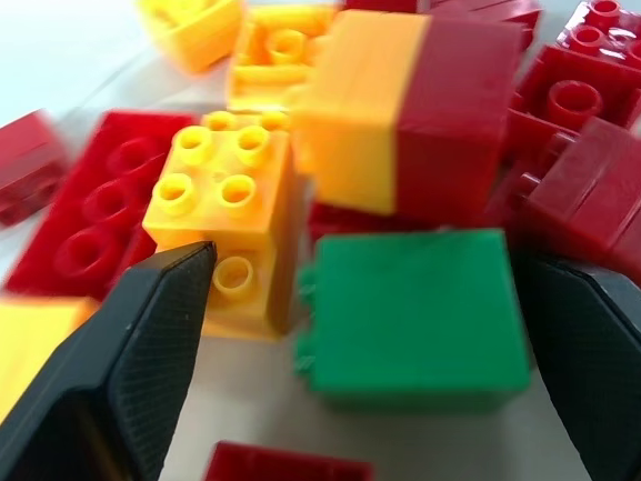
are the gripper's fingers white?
no, they're black
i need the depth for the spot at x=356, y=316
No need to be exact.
approximately 8 cm
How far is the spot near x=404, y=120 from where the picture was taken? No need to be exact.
approximately 8 cm
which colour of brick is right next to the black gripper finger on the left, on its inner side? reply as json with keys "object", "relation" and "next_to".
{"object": "yellow brick", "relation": "next to", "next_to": "left gripper finger"}
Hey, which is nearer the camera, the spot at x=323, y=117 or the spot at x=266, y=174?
the spot at x=323, y=117
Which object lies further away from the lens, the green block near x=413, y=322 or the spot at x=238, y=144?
the spot at x=238, y=144
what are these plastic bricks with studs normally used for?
they're toys for snapping together to build things.
